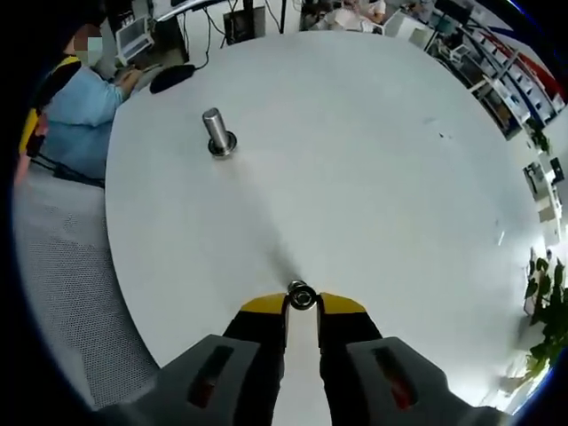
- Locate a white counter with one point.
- (355,160)
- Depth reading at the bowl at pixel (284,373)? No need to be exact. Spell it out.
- no bowl in view
